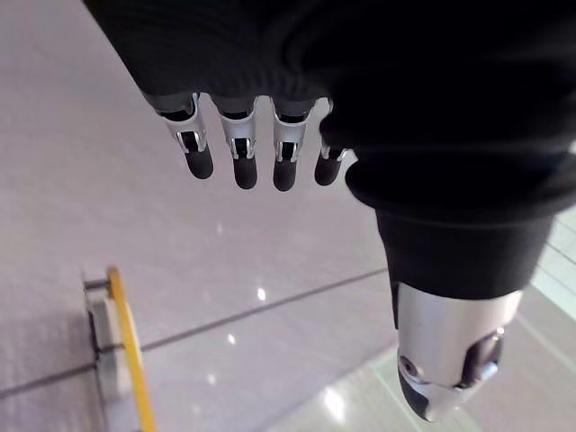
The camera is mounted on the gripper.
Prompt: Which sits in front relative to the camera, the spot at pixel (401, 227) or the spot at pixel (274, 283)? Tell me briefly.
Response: Looks like the spot at pixel (401, 227).

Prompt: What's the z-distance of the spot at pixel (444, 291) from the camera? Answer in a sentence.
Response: It's about 12.4 centimeters away.

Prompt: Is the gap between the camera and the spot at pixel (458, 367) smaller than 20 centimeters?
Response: Yes.

